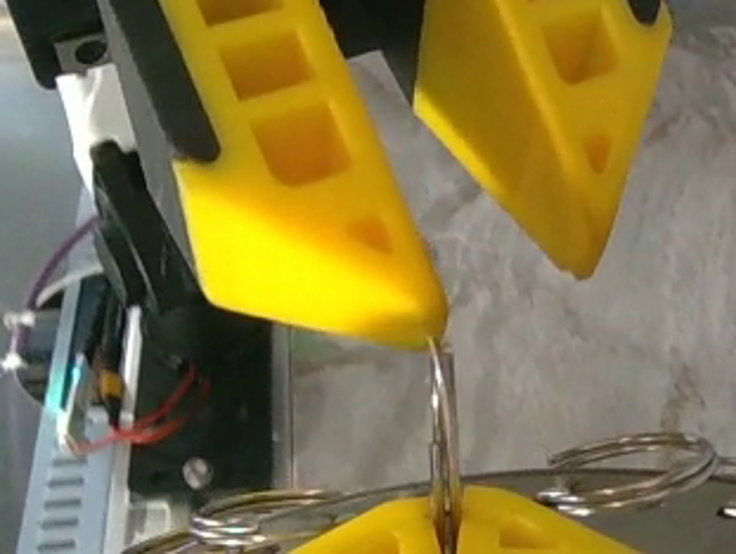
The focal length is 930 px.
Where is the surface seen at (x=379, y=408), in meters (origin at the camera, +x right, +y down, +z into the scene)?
(0.007, 0.069, 0.501)

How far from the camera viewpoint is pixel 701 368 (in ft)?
1.68

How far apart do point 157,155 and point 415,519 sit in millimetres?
63

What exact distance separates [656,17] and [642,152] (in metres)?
0.51

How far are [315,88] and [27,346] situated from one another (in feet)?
1.48

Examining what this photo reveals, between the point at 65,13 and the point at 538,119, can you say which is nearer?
the point at 538,119

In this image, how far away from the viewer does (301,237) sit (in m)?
0.12

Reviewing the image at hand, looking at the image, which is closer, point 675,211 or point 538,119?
point 538,119

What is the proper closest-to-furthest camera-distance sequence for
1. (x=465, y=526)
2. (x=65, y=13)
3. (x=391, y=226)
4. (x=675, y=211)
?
1. (x=465, y=526)
2. (x=391, y=226)
3. (x=65, y=13)
4. (x=675, y=211)

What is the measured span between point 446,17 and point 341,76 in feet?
0.12

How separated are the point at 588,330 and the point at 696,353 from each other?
0.205ft

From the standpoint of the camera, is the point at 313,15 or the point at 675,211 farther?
the point at 675,211

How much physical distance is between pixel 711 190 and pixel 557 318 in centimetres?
15.3

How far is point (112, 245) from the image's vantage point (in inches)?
16.47

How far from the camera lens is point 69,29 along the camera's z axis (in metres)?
0.16

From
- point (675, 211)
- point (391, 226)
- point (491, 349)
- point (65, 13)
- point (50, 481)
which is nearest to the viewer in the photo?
point (391, 226)

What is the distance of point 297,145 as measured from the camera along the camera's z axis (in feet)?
0.40

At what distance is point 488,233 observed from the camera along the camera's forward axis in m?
0.57

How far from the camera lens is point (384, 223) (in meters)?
0.12

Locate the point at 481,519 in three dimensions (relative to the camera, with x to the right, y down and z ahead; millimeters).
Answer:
(11, 22, 86)

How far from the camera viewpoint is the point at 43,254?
0.57m

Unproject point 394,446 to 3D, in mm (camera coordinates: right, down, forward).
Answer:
(14, 87, 488)

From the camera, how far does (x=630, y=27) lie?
0.13 metres
